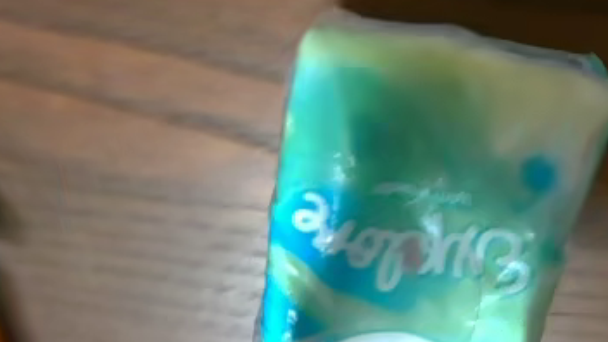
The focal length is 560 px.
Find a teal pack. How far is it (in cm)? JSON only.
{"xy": [448, 123], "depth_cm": 8.4}
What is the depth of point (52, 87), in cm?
12.6
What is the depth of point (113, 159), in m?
0.131
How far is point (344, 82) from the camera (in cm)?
8.4
